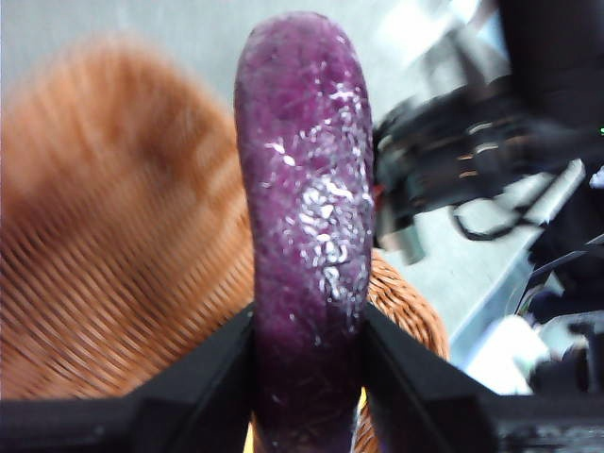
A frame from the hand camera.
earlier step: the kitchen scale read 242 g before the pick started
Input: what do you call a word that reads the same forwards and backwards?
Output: it's called a palindrome.
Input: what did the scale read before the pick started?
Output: the scale read 242 g.
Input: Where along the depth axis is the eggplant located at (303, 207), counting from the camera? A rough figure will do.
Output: Approx. 9 cm.
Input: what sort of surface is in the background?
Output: a plain light grey surface
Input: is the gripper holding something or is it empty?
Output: holding something
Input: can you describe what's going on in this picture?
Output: a shiny purple eggplant is held up close to the camera between dark gripper fingers. behind it is a blurry orange-brown thing with a ribbed texture, maybe a basket or bowl, with a bit of yellow showing. some dark, out-of-focus equipment and cables are on the right over a light grey surface.
